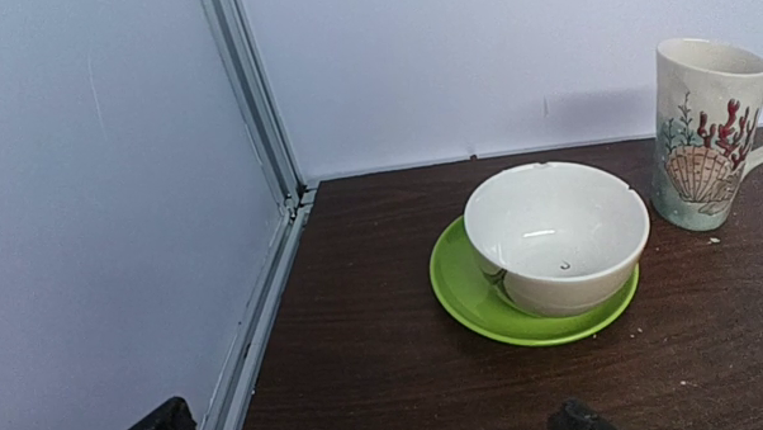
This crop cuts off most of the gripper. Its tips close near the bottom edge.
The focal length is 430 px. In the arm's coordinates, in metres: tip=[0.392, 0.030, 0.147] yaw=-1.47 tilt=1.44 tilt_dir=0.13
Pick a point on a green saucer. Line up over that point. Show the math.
Green saucer: pixel (468, 296)
Where the gripper would land: below the image
Offset right in the image ≈ 0.041 m
Offset up in the image ≈ 0.158 m
Image right, in the arm's axes = (cos(yaw), sin(yaw)) = (cos(-1.47), sin(-1.47)) = (0.101, -0.995)
Image up, in the arm's axes = (-sin(yaw), cos(yaw)) = (0.995, 0.101)
Move = offset right × image right + offset up × image up = 0.041 × (0.101, -0.995) + 0.158 × (0.995, 0.101) = (0.161, -0.025) m
Target = tip + move = (0.392, 0.030) + (0.161, -0.025) = (0.553, 0.005) m
Length of the move = √(0.161² + (-0.025)²) = 0.163 m
Lined up already (within 0.02 m)? 0.163 ≥ 0.02, so no
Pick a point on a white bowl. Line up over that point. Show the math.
White bowl: pixel (562, 226)
Where the gripper would land: below the image
Offset right in the image ≈ 0.120 m
Offset up in the image ≈ 0.188 m
Image right, in the arm's axes = (cos(yaw), sin(yaw)) = (cos(-1.47), sin(-1.47)) = (0.101, -0.995)
Image up, in the arm's axes = (-sin(yaw), cos(yaw)) = (0.995, 0.101)
Move = offset right × image right + offset up × image up = 0.120 × (0.101, -0.995) + 0.188 × (0.995, 0.101) = (0.199, -0.100) m
Target = tip + move = (0.392, 0.030) + (0.199, -0.100) = (0.591, -0.070) m
Length of the move = √(0.199² + (-0.100)²) = 0.223 m
Lined up already (within 0.02 m)? 0.223 ≥ 0.02, so no
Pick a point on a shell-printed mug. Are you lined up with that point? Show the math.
Shell-printed mug: pixel (710, 81)
Where the gripper would land: below the image
Offset right in the image ≈ 0.231 m
Offset up in the image ≈ 0.175 m
Image right, in the arm's axes = (cos(yaw), sin(yaw)) = (cos(-1.47), sin(-1.47)) = (0.101, -0.995)
Image up, in the arm's axes = (-sin(yaw), cos(yaw)) = (0.995, 0.101)
Move = offset right × image right + offset up × image up = 0.231 × (0.101, -0.995) + 0.175 × (0.995, 0.101) = (0.197, -0.212) m
Target = tip + move = (0.392, 0.030) + (0.197, -0.212) = (0.589, -0.182) m
Length of the move = √(0.197² + (-0.212)²) = 0.289 m
Lined up (within 0.02 m)? 0.289 ≥ 0.02, so no
